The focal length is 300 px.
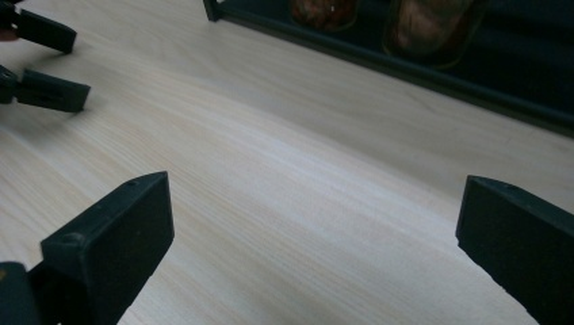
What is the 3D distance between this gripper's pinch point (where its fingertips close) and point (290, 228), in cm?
6.3

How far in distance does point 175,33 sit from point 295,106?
163 mm

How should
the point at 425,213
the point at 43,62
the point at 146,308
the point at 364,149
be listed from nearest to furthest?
the point at 146,308
the point at 425,213
the point at 364,149
the point at 43,62

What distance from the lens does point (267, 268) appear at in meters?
0.15

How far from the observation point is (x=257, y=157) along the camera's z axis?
19.8 cm

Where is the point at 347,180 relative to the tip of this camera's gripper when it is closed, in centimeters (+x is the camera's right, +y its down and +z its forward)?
(2.9, 0.5, 7.1)

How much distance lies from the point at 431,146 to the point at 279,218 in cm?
11.3

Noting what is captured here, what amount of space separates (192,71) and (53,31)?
13.6cm

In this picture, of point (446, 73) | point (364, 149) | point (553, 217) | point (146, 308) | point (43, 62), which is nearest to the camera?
point (553, 217)

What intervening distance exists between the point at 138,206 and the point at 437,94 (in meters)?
0.23

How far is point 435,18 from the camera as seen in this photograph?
0.20m

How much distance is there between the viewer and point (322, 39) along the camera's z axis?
0.25 metres

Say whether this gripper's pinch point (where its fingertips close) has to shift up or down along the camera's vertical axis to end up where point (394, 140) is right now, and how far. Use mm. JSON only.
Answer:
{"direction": "up", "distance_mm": 22}

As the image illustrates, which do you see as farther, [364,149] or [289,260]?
[364,149]

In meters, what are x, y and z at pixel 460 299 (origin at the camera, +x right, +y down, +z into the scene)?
(0.084, 0.067, 0.141)

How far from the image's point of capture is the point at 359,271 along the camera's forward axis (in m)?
0.15

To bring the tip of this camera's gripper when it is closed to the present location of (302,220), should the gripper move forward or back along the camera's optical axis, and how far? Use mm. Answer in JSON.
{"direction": "forward", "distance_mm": 57}

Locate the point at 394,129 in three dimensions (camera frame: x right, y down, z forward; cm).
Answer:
(7.6, -2.3, 20.7)

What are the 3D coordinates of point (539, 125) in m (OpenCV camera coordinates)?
(0.176, -0.026, 0.203)

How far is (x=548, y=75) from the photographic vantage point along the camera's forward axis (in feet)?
0.72

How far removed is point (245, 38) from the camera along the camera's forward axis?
0.28 metres

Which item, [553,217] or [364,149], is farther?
[364,149]

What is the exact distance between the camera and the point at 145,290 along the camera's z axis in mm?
150

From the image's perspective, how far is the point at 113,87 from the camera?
251 mm

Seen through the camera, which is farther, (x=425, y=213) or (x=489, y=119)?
(x=489, y=119)

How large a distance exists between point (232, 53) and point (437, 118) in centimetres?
18.2

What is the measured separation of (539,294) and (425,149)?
0.14m
